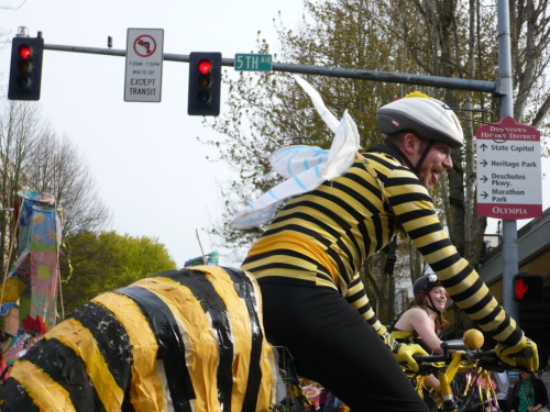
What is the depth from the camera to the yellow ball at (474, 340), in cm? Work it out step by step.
Edge pixels: (462, 338), (484, 338)
Actual size parallel to the image plane ~ 9.2 cm
Apparent size = 484 - 462 = 22 px
Focal length ~ 990 px
Depth = focal length * actual size / apparent size = 990 * 9.2 / 22 = 414.0 cm
